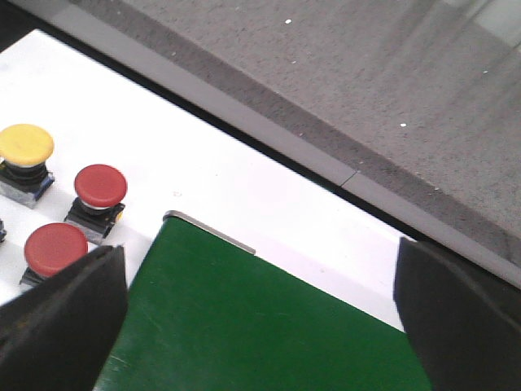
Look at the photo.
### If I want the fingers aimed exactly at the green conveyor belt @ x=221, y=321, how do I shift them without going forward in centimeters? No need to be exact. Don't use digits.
left three centimetres / down thirteen centimetres

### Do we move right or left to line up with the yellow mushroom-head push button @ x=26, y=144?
left

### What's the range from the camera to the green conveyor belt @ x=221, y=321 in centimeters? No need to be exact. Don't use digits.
thirty centimetres

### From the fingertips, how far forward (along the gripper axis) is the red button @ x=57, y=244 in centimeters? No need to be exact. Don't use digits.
fourteen centimetres

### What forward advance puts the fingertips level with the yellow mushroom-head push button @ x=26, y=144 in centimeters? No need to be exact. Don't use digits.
twenty centimetres

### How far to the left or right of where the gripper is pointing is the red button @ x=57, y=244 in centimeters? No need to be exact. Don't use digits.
left thirteen centimetres

